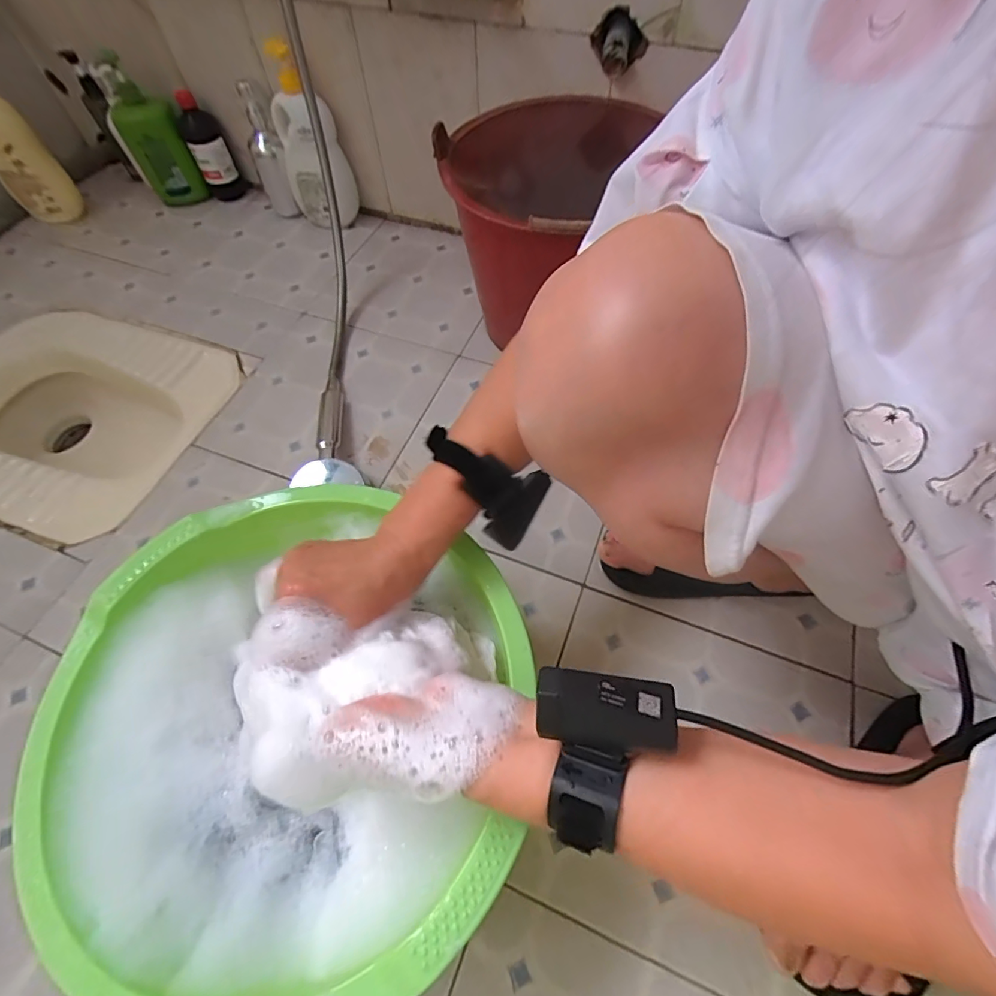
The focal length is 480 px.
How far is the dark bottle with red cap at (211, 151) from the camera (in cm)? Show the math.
Opposite edges: (177, 89), (236, 200)
Physical size ≈ 24.2 cm
Apparent size = √((236 − 177)² + (200 − 89)²) = 126 px
Distance = focal length × physical size / apparent size = 480 × 24.2 / 126 = 92.2 cm
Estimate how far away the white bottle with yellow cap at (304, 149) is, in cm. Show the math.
Opposite edges: (279, 38), (343, 228)
Physical size ≈ 35.4 cm
Apparent size = √((343 − 279)² + (228 − 38)²) = 200 px
Distance = focal length × physical size / apparent size = 480 × 35.4 / 200 = 85.0 cm
